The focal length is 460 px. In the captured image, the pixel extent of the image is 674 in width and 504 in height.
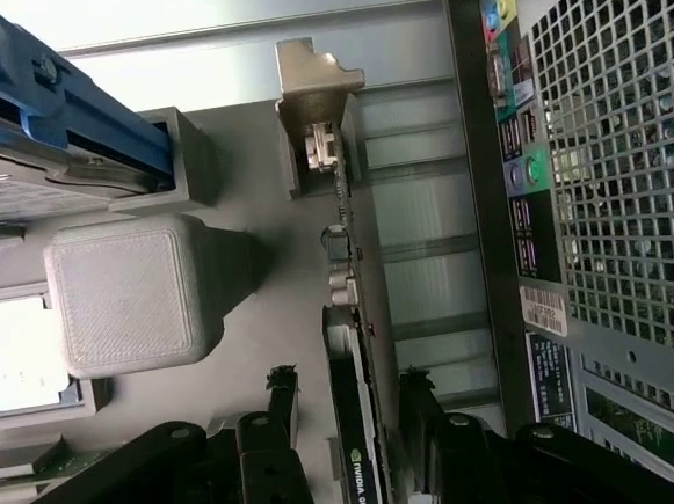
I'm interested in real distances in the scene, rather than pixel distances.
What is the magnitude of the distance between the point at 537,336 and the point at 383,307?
74 millimetres

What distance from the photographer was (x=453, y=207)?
0.23 m

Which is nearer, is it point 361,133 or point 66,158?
point 66,158

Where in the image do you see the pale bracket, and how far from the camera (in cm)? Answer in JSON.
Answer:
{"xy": [316, 88], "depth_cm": 10.2}

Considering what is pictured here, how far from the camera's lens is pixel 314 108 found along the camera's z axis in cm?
11.8

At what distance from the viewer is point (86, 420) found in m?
0.22

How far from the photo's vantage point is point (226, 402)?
0.728 feet

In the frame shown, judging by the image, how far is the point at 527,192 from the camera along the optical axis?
0.639 feet

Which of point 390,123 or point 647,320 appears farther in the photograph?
point 390,123

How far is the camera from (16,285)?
0.696 ft

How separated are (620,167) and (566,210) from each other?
0.03 m

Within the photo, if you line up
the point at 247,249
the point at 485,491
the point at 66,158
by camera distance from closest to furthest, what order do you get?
the point at 485,491, the point at 66,158, the point at 247,249

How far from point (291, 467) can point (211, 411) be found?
0.500 feet

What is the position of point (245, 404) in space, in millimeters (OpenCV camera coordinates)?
(-45, 75, 222)

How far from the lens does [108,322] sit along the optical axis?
0.266 ft

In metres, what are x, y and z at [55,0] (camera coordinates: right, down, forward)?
(-0.140, -0.125, 0.220)

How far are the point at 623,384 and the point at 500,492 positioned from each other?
0.406 feet

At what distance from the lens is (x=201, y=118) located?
219mm
